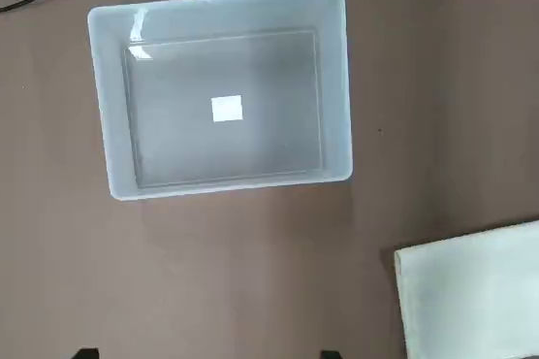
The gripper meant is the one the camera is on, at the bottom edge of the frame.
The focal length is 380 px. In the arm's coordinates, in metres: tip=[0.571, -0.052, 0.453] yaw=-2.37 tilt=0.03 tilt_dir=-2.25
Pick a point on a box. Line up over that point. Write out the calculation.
Box: pixel (222, 185)
Going straight down, the gripper lands at: (224, 231)
Offset right in the picture ≈ -0.002 m
Offset up in the picture ≈ 0.072 m
Picture right, in the arm's axes = (cos(yaw), sin(yaw)) = (cos(-2.37), sin(-2.37)) = (-0.717, -0.697)
Picture up, in the arm's axes = (-sin(yaw), cos(yaw)) = (0.697, -0.717)
Move = offset right * picture right + offset up * picture up = -0.002 * (-0.717, -0.697) + 0.072 * (0.697, -0.717) = (0.052, -0.050) m
Goal = tip + move = (0.571, -0.052) + (0.052, -0.050) = (0.623, -0.102) m
Length of the move = sqrt(0.052^2 + (-0.050)^2) = 0.072 m
Lined up already (within 0.02 m)? 0.072 >= 0.02, so no
